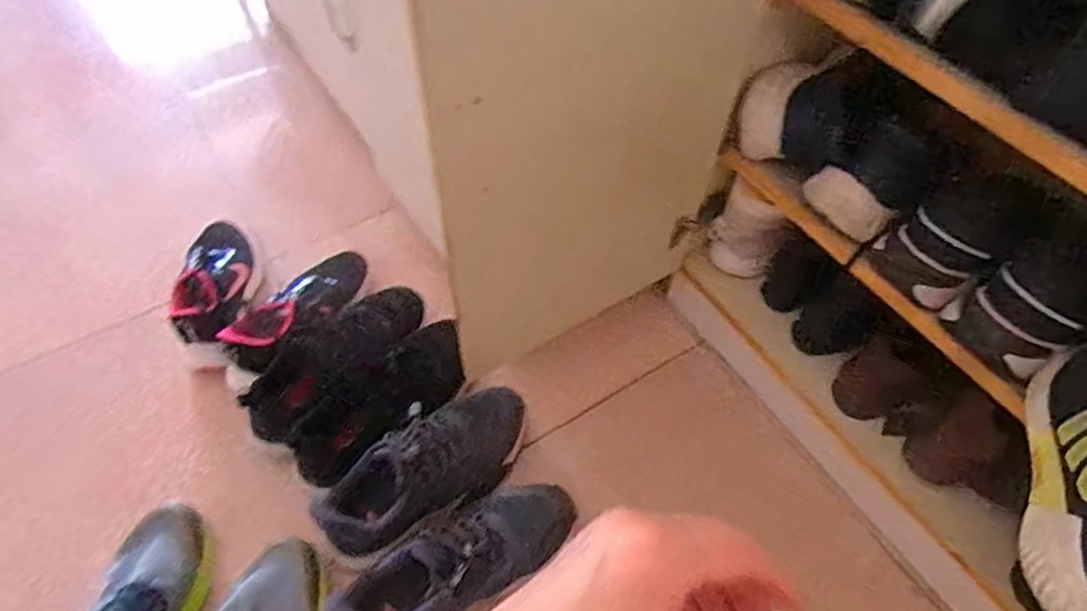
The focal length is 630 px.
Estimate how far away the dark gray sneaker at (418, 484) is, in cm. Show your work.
Edges: (312, 519), (525, 403)
True size across the line of sight ≈ 29.7 cm
Size in the image = √((525 − 312)² + (519 − 403)²) = 243 px
Distance = focal length × true size / size in the image = 630 × 29.7 / 243 = 77.0 cm
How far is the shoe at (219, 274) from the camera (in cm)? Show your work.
Edges: (247, 237), (174, 331)
True size across the line of sight ≈ 17.6 cm
Size in the image = √((247 − 174)² + (331 − 237)²) = 119 px
Distance = focal length × true size / size in the image = 630 × 17.6 / 119 = 93.2 cm
